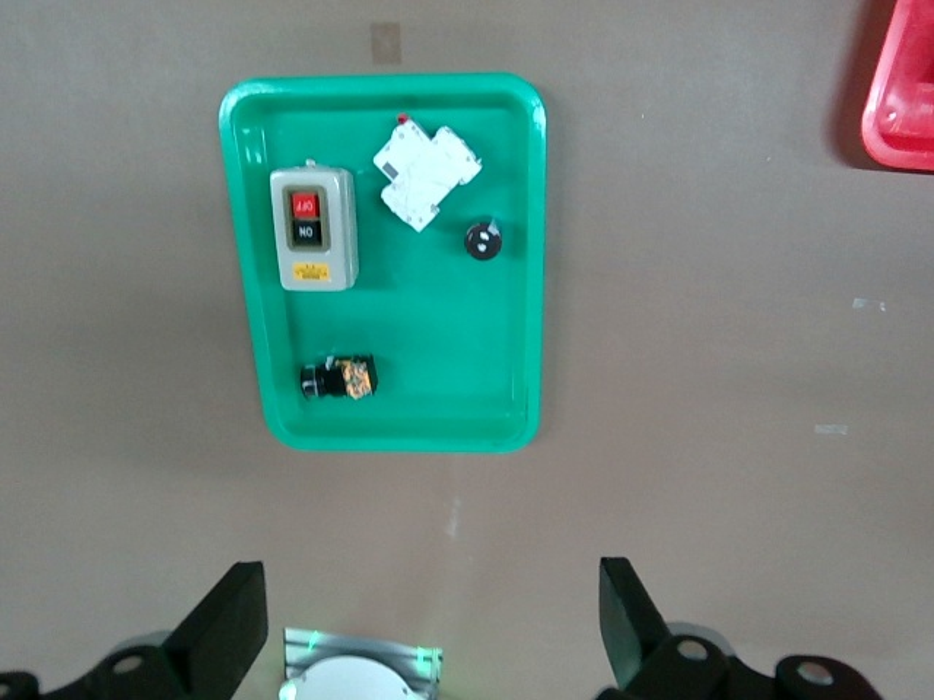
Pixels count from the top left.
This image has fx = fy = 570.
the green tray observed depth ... 52.5 cm
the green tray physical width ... 25.7 cm
